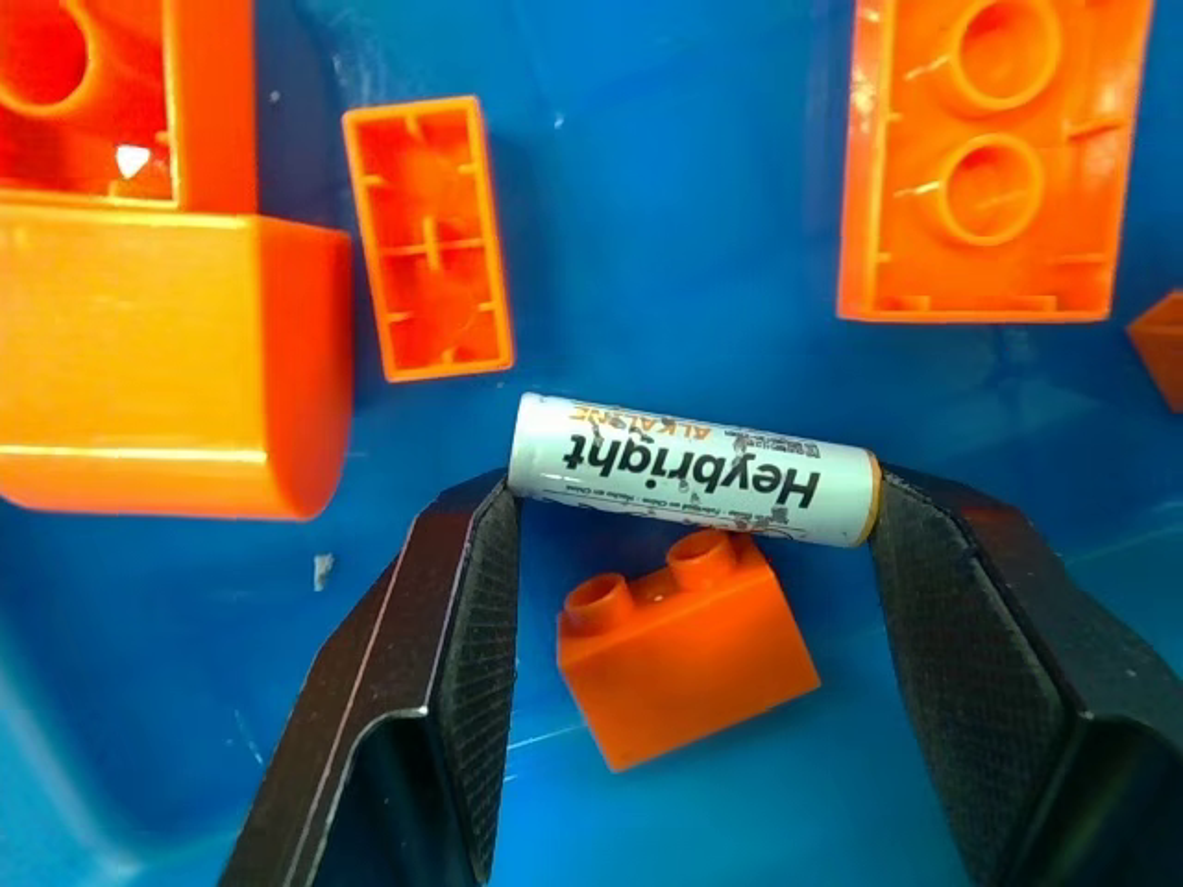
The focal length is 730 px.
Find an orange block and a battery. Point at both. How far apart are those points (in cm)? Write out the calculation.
Orange block: at (675, 655), depth ≈ 9.8 cm
Battery: at (658, 466), depth ≈ 9.3 cm
Difference across the image ≈ 2.6 cm
Depth difference = 9.8 - 9.3 = 0.5 cm
Distance = √(difference across the image² + depth difference²) = √(2.6² + 0.5²) = 2.6 cm
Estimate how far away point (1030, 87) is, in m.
0.08
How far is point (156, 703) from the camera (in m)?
0.11
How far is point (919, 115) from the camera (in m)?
0.08
